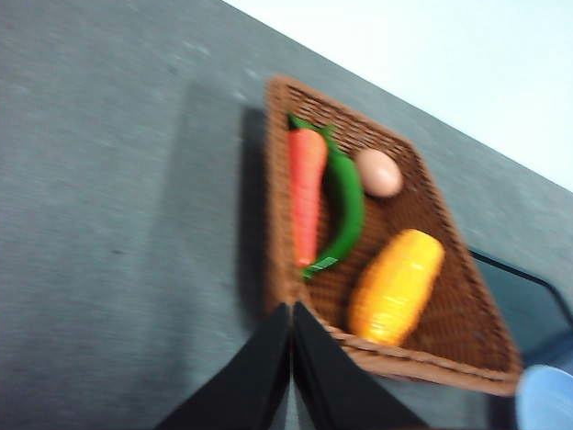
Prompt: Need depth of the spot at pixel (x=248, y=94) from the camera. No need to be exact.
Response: The depth is 0.50 meters.

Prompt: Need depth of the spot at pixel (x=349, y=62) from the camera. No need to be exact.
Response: The depth is 0.77 meters.

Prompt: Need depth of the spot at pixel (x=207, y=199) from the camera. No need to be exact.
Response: The depth is 0.33 meters.

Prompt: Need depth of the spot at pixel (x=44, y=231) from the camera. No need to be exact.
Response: The depth is 0.24 meters.

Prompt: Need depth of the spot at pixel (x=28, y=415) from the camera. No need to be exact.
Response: The depth is 0.18 meters.

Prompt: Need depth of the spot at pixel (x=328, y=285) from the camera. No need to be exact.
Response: The depth is 0.32 meters.

